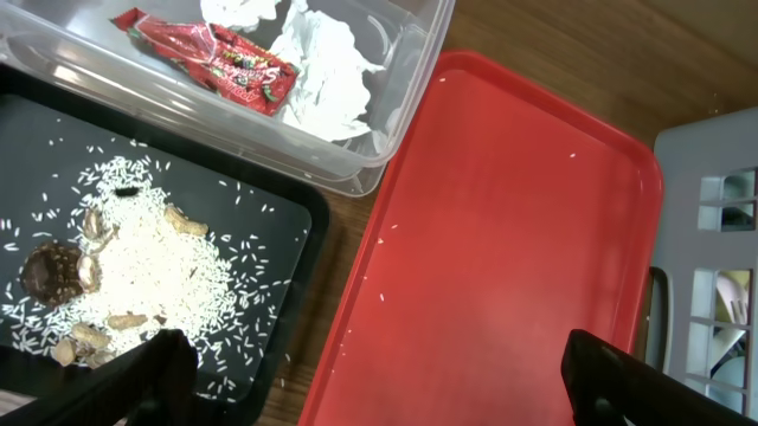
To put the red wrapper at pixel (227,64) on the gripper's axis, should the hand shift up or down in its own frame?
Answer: Up.
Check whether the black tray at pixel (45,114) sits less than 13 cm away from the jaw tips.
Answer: No.
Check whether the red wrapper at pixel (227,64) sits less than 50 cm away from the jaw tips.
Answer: Yes.
